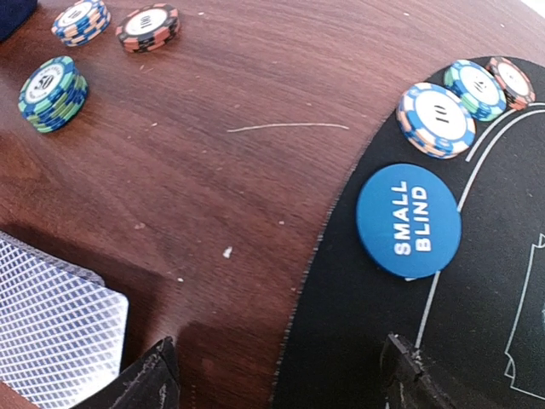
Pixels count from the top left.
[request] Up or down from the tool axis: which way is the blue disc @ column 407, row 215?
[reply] up
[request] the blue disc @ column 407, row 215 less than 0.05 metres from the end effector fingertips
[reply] no
